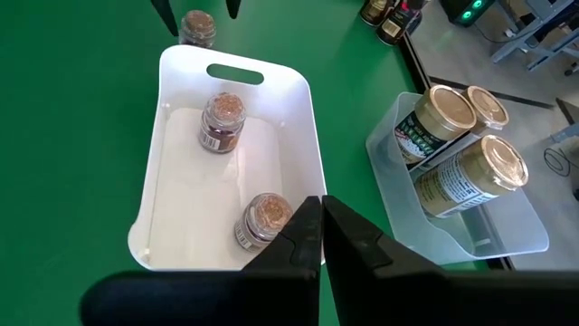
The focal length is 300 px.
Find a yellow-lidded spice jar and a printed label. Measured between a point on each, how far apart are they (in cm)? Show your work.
Yellow-lidded spice jar: at (483, 173), depth ≈ 29.2 cm
Printed label: at (419, 144), depth ≈ 32.9 cm
Offset across the image ≈ 5.7 cm
Depth offset = 32.9 - 29.2 = 3.7 cm
Distance = √(offset across the image² + depth offset²) = √(5.7² + 3.7²) = 6.8 cm
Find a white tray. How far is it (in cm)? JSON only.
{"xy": [202, 186], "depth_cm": 28.9}
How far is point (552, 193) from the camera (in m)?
2.028
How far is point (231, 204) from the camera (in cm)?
29.0
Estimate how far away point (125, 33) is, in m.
0.351
